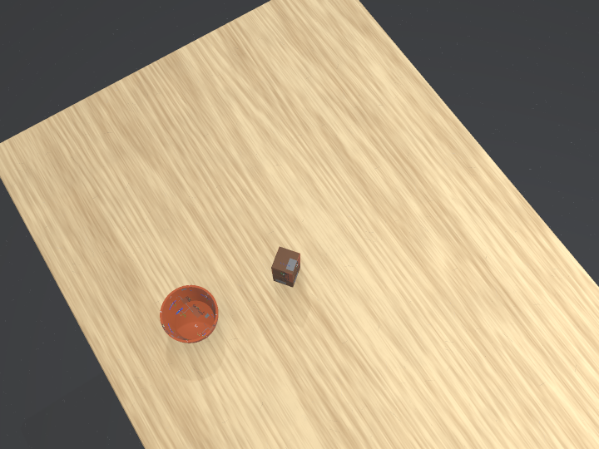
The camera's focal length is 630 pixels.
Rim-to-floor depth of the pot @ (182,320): 6.0 centimetres
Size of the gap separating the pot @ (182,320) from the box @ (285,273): 11.2 centimetres
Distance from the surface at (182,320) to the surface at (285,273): 21.8 centimetres
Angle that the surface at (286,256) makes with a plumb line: 90°
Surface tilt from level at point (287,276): 89°
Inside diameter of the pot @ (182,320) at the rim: 9.5 centimetres
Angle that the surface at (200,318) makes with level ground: 0°
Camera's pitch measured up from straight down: 20°
